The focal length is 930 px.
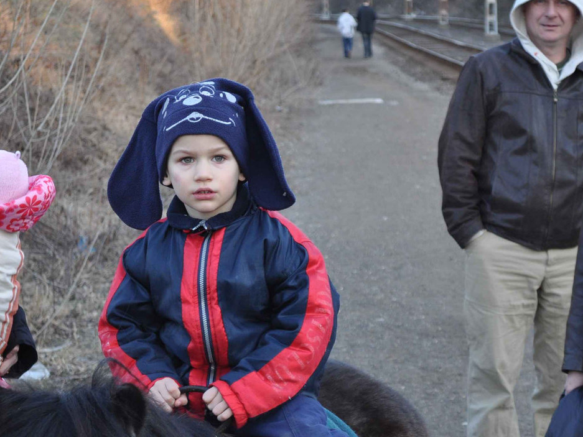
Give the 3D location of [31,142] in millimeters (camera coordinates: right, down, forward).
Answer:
(-1780, -519, 6378)

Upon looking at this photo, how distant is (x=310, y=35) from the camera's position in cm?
3904

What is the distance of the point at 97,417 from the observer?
205 centimetres

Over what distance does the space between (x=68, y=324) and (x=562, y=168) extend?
166 inches

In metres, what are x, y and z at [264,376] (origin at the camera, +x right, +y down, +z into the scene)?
(-0.08, 0.44, 2.56)

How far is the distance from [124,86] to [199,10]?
305cm

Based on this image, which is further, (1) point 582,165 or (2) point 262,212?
(1) point 582,165

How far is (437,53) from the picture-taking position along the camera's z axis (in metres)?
31.4

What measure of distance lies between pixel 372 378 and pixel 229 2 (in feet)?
50.5

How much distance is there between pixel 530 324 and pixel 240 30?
47.0ft

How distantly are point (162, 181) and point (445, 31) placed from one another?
46857 millimetres

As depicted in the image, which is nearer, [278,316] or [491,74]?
[278,316]

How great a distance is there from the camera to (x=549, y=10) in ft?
14.5

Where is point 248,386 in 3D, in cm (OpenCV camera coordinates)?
(-12, 46, 254)

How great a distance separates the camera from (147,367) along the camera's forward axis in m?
2.64

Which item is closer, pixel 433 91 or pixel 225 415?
pixel 225 415

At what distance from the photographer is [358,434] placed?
10.7 feet

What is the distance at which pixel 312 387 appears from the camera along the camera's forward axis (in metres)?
2.85

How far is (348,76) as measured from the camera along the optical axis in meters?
30.4

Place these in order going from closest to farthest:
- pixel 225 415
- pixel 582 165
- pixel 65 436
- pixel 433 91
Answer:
pixel 65 436
pixel 225 415
pixel 582 165
pixel 433 91

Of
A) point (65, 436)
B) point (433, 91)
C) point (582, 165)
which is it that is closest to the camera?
point (65, 436)

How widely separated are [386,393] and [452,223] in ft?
4.48

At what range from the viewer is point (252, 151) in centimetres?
291
